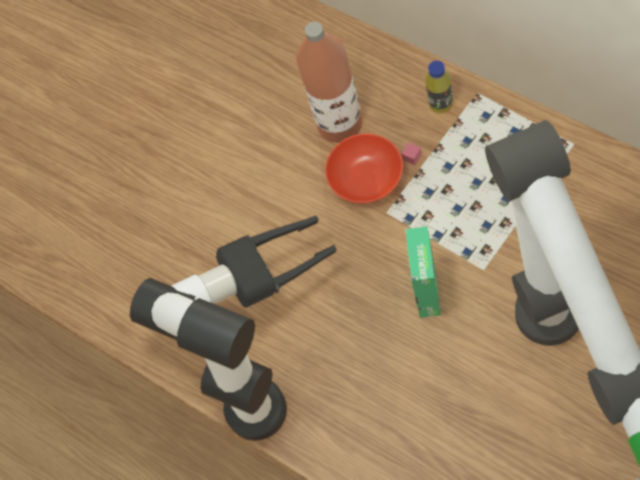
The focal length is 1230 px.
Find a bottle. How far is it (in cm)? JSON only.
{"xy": [439, 87], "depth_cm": 224.0}
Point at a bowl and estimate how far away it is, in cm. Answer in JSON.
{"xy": [364, 168], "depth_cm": 229.1}
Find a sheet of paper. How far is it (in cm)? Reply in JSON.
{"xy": [464, 185], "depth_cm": 224.9}
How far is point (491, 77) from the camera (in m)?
2.801
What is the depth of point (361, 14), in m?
2.911
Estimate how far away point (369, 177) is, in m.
2.281
